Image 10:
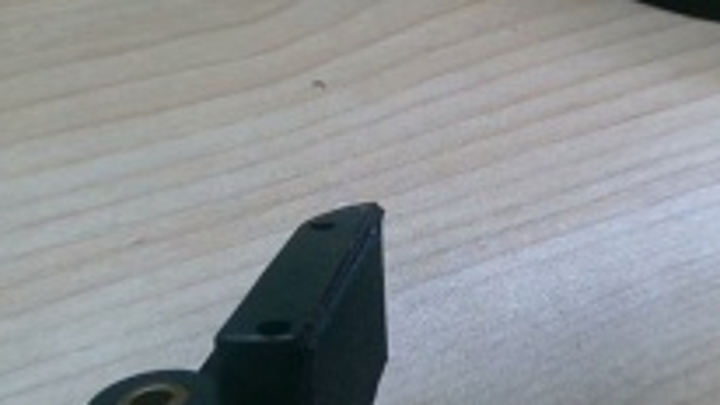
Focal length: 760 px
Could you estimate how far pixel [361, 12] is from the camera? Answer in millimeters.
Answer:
170 mm
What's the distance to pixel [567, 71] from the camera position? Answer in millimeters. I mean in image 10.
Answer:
157 mm
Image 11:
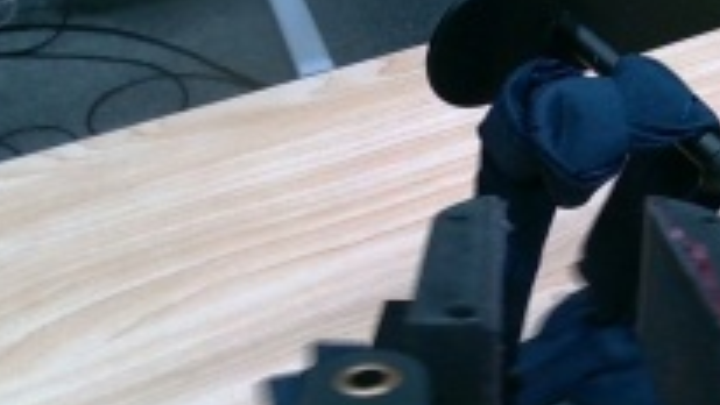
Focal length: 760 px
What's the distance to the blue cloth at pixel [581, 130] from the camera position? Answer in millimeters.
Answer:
97 mm
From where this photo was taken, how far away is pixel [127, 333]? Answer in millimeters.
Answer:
329 mm
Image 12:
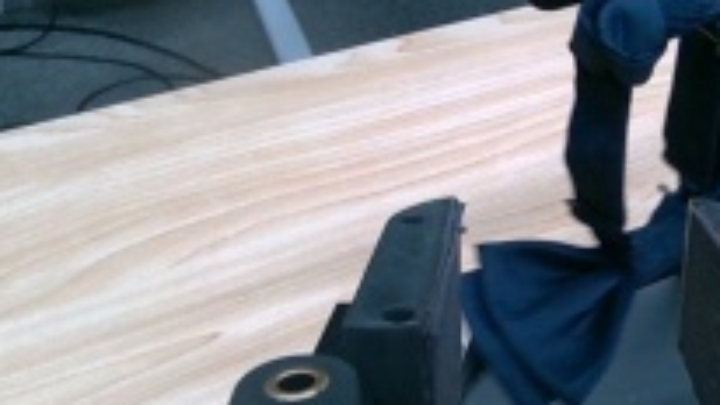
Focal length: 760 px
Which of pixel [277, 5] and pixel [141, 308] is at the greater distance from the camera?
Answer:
Pixel [277, 5]
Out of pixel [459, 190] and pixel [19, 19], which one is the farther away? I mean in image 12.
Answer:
Pixel [19, 19]
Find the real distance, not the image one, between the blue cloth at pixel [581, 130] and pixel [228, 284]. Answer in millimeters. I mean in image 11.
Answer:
261 mm
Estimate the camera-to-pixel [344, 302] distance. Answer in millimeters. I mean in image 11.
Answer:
326 mm
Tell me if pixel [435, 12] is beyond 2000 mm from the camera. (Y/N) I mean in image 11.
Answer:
N
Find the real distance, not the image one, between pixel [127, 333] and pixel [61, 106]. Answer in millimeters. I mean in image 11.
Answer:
1239 mm
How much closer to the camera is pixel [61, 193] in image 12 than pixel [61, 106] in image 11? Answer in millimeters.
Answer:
1065 mm
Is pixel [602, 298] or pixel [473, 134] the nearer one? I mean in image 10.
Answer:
Pixel [602, 298]
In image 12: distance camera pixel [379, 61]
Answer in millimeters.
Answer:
469 mm
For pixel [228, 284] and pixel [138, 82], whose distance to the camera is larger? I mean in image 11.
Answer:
Pixel [138, 82]
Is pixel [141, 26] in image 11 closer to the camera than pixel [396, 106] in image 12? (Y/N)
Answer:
N
